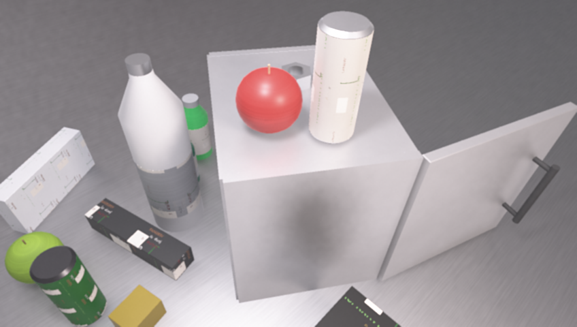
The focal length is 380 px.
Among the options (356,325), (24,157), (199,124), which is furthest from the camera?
(24,157)

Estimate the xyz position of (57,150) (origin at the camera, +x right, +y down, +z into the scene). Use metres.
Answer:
(-0.410, -0.022, 0.672)

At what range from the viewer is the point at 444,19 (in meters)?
1.332

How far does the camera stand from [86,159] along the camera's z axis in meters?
0.749

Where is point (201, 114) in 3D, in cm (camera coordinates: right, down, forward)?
(-16.9, -9.4, 73.1)

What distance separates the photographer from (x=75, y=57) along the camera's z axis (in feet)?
3.510

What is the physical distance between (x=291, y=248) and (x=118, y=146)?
0.510 meters

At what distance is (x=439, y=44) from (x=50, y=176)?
111.4 centimetres

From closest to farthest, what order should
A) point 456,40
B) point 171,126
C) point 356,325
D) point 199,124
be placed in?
point 356,325 → point 171,126 → point 199,124 → point 456,40

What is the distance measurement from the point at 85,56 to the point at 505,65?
121.8 centimetres

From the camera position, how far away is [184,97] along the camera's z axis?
0.718 metres

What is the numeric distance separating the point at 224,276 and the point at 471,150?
0.407 metres

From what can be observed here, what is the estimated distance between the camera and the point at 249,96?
39.9 cm

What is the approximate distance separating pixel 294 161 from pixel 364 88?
17.4 cm

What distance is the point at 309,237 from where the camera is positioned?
0.489 meters

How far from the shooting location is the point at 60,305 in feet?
1.619

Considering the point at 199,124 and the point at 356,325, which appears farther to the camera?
the point at 199,124

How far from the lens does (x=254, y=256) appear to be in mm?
494

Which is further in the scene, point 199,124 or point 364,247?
point 199,124

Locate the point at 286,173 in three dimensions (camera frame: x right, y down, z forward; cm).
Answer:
(-0.3, 1.0, 39.9)

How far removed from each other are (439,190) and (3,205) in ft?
2.139

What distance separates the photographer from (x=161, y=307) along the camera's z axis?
544 mm

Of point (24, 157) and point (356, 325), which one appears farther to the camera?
point (24, 157)
